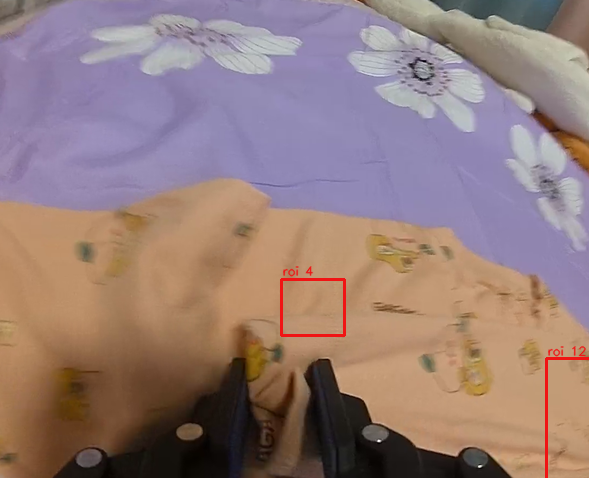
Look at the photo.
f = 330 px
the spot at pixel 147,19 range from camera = 34.6 centimetres
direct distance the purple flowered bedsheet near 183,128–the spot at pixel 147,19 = 29.5 centimetres
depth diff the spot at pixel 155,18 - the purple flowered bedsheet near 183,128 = 14.9 centimetres
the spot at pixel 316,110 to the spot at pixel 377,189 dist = 10.3 centimetres
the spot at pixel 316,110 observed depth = 28.6 centimetres
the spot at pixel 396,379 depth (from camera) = 13.5 centimetres
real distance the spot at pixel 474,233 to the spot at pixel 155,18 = 45.9 centimetres
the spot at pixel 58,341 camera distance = 9.7 centimetres
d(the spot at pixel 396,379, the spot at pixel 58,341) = 14.2 centimetres
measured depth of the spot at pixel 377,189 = 23.5 centimetres
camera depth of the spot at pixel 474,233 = 24.8 centimetres
